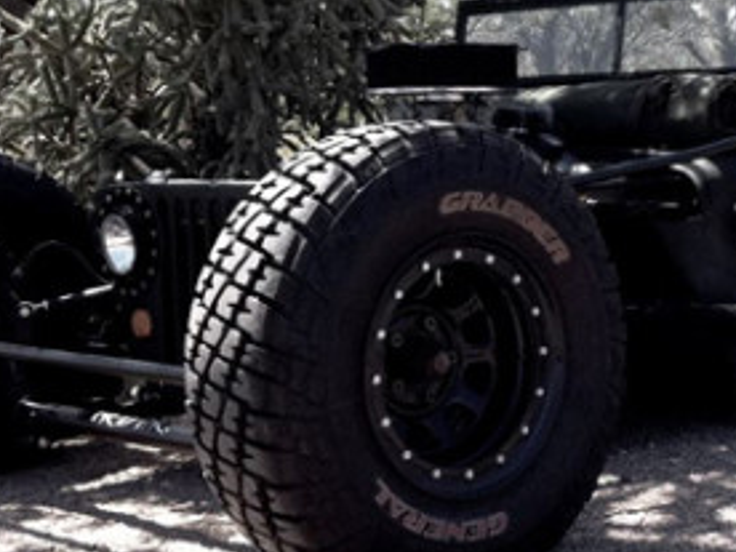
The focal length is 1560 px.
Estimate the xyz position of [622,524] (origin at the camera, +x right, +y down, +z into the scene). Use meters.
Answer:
(0.64, 0.62, 3.89)

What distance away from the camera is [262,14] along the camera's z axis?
673 centimetres

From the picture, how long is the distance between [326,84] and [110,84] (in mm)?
979

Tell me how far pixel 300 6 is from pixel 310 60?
0.80ft

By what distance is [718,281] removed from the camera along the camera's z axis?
4.65 m

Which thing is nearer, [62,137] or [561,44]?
[561,44]

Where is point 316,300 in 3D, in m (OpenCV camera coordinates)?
(-0.10, 0.05, 3.11)

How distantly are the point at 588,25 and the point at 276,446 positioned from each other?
3.08m

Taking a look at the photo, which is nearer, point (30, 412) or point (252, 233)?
point (252, 233)

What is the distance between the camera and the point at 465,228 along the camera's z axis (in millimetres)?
3373

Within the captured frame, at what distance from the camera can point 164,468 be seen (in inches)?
194

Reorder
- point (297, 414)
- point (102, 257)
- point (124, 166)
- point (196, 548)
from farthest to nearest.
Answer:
point (124, 166)
point (102, 257)
point (196, 548)
point (297, 414)

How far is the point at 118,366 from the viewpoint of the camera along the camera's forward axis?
3954 mm

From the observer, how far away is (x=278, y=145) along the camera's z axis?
22.6 feet

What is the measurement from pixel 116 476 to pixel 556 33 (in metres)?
2.31

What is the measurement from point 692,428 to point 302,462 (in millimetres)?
2168

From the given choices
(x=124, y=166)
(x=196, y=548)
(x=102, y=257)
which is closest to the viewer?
(x=196, y=548)

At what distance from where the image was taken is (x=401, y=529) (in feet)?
10.6

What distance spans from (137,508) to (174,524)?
0.80 feet

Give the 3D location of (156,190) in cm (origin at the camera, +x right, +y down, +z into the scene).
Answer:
(-57, -23, 428)

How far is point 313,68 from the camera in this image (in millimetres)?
6898

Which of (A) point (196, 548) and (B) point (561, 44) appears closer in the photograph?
(A) point (196, 548)

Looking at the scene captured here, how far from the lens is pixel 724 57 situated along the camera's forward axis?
5263mm
